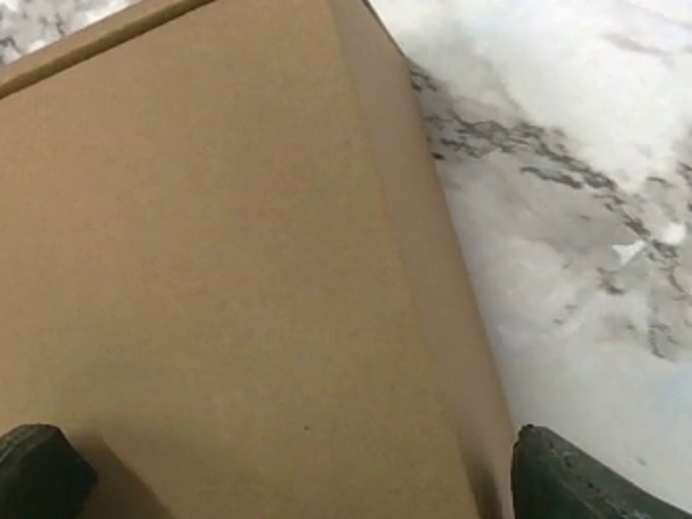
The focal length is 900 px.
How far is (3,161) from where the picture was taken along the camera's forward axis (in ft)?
0.534

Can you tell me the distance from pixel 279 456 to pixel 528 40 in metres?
0.112

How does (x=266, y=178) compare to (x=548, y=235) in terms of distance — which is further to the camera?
(x=548, y=235)

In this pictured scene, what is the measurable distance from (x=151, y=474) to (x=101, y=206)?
0.154 feet

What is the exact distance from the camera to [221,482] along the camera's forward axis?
0.141 m

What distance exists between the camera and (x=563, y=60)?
19.7 cm

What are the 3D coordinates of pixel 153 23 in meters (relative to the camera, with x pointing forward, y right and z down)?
(0.157, -0.033, -0.041)

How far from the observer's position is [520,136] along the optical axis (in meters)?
0.198

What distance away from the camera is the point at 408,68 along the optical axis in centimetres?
20.8

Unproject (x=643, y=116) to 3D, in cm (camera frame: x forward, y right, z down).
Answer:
(19.1, 6.2, -2.9)

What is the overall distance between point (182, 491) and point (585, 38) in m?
0.127

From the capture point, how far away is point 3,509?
0.374ft

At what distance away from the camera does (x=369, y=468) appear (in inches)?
5.27

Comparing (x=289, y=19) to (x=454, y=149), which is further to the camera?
(x=454, y=149)

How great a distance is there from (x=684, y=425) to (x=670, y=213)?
0.043 meters

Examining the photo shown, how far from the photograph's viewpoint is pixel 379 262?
13.8 centimetres

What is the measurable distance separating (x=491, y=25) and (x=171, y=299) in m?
0.101

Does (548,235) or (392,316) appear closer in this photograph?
(392,316)

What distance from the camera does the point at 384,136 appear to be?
0.503 feet

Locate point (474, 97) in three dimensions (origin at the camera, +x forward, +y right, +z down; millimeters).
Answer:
(202, 28, -35)

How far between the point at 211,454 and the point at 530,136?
3.96 inches

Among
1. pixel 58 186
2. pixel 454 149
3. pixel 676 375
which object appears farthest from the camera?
pixel 454 149

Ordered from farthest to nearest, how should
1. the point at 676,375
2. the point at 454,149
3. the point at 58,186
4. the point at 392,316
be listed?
the point at 454,149, the point at 676,375, the point at 58,186, the point at 392,316
